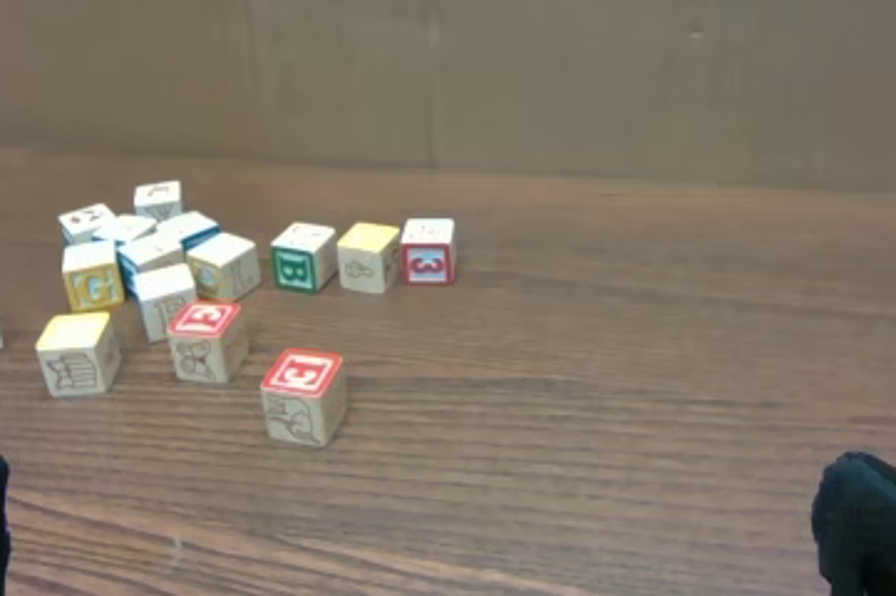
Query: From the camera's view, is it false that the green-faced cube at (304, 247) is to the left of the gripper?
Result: No.
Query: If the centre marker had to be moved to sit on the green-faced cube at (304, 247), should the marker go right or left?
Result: Left.
